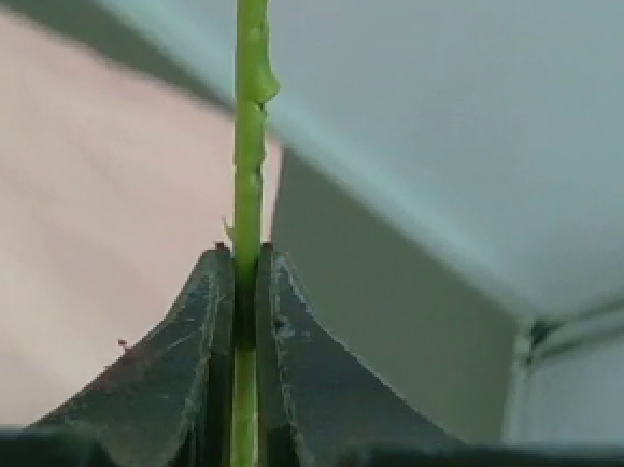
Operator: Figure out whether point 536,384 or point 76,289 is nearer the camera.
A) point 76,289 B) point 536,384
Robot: A
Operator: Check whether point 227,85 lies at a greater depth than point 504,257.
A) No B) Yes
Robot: A
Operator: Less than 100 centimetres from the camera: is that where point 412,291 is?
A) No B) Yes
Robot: B
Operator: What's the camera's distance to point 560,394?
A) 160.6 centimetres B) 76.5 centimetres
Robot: B
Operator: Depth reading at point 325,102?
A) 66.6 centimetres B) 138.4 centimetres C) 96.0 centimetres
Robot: A
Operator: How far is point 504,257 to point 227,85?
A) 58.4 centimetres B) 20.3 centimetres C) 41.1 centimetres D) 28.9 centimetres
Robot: D
